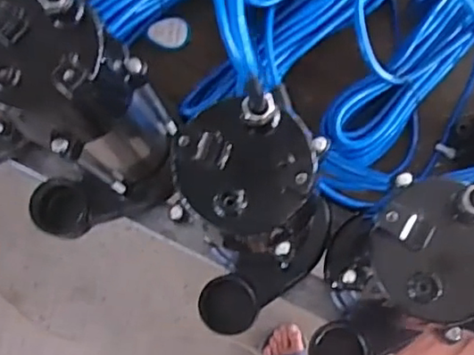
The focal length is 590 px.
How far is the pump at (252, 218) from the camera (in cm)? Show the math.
Endpoints: (212, 104), (252, 324)
True size ≈ 16.9 cm
Size in pixels = √((252 − 212)² + (324 − 104)²) = 224 px
Distance = focal length × true size ÷ size in pixels = 590 × 16.9 ÷ 224 = 44.5 cm
